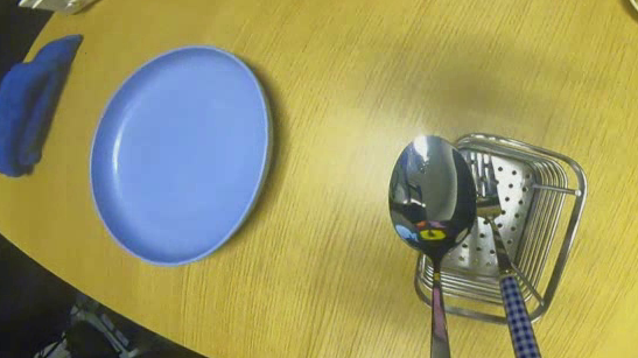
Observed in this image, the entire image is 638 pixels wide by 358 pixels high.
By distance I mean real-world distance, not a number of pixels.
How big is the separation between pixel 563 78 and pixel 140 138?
37.7 cm

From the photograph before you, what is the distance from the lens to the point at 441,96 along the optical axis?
10.95 inches

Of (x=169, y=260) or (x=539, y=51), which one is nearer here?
(x=539, y=51)

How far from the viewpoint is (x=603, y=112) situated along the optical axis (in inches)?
9.33

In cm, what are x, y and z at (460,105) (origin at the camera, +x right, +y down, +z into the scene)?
(10.0, -6.8, 27.3)

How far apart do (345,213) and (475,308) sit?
0.439 feet

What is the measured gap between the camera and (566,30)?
0.826ft

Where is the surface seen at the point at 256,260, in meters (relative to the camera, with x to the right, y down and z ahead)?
(-0.055, 0.075, 0.318)

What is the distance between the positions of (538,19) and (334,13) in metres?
0.168

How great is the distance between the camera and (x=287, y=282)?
30.8 centimetres

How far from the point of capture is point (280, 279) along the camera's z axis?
12.20 inches

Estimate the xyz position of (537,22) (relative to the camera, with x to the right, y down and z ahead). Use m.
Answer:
(0.157, -0.164, 0.260)

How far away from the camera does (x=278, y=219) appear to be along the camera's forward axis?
313mm

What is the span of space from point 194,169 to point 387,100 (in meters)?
0.176

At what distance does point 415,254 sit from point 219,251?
0.170 meters

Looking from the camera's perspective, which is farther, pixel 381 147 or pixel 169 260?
pixel 169 260

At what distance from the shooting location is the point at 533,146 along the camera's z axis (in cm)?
25.3

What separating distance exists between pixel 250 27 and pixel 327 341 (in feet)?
1.091

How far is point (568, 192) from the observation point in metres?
0.241

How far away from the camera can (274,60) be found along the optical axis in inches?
12.76

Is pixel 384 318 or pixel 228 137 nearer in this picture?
pixel 384 318
